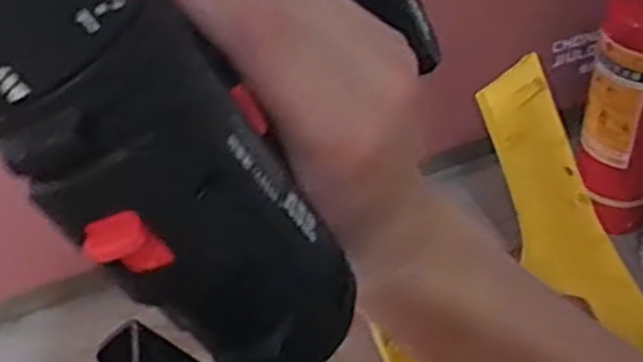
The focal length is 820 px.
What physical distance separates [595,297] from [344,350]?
1.185ft

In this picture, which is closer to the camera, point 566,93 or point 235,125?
point 235,125

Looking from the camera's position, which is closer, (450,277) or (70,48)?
(70,48)

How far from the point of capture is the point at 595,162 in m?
1.140

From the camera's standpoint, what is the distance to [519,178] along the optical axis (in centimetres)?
99.4

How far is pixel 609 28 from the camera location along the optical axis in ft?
3.437

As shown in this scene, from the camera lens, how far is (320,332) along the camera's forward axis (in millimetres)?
229

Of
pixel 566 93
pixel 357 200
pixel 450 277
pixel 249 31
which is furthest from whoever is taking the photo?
pixel 566 93

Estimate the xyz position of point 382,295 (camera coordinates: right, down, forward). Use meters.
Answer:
(0.021, 0.040, 0.287)

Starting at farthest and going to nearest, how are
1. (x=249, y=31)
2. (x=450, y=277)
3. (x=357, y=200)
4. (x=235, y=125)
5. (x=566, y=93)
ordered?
(x=566, y=93) > (x=450, y=277) > (x=357, y=200) > (x=249, y=31) > (x=235, y=125)

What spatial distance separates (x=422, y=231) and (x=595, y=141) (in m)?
0.909

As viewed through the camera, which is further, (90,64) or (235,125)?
(235,125)

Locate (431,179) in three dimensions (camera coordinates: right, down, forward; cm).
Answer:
(18.9, -0.2, 140.2)

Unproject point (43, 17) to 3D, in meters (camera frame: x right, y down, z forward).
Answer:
(-0.055, -0.032, 0.164)

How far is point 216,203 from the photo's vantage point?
200 millimetres

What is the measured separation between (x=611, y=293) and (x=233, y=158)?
0.882 metres

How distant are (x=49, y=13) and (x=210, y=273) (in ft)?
0.247

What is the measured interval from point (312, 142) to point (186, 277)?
5.3 cm

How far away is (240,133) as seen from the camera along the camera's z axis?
19.9cm

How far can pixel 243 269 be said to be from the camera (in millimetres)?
210

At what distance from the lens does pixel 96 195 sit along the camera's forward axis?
7.23 inches

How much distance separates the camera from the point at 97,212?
18.6 cm

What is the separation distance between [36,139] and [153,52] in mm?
30
